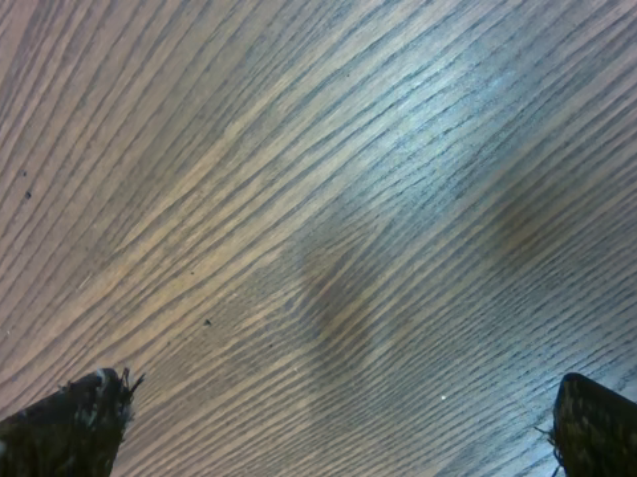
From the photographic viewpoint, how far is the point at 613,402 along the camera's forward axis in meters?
0.075

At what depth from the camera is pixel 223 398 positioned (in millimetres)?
206

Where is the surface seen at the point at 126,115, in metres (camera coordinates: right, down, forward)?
(-0.087, -0.056, 0.202)

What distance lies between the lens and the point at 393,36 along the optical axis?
6.10 inches

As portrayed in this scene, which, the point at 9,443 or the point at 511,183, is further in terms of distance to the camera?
the point at 511,183

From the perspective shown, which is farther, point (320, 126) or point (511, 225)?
point (320, 126)

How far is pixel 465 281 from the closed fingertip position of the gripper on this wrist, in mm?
82

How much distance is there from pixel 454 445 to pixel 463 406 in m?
0.018

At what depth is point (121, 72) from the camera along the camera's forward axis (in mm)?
200

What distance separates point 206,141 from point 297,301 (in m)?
0.080

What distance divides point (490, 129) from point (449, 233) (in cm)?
4.0

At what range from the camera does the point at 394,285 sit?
6.63 inches

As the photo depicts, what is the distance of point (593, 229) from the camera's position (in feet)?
0.461

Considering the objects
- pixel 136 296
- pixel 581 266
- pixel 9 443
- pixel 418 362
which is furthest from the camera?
pixel 136 296

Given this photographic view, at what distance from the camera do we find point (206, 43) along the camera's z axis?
182mm

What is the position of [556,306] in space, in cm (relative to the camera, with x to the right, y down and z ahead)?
(8.5, 2.5, 14.8)

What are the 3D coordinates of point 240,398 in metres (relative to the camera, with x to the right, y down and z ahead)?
(-0.036, 0.074, 0.203)

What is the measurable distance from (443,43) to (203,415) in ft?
0.640

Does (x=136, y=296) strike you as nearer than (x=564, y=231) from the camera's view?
No

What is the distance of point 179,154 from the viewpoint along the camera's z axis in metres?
0.195

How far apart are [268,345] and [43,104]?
0.532 feet

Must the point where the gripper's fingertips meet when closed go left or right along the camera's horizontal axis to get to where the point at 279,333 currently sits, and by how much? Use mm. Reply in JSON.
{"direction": "left", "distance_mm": 23}

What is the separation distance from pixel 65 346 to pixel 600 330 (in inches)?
9.97

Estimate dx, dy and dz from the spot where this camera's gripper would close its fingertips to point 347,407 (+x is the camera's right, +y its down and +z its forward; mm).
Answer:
(6, 38, 89)

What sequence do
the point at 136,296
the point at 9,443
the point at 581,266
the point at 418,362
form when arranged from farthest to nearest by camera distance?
the point at 136,296 > the point at 418,362 > the point at 581,266 > the point at 9,443

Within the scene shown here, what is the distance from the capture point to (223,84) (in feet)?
0.598

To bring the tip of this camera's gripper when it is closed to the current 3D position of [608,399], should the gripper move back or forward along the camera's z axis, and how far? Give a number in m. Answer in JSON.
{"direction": "back", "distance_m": 0.018}
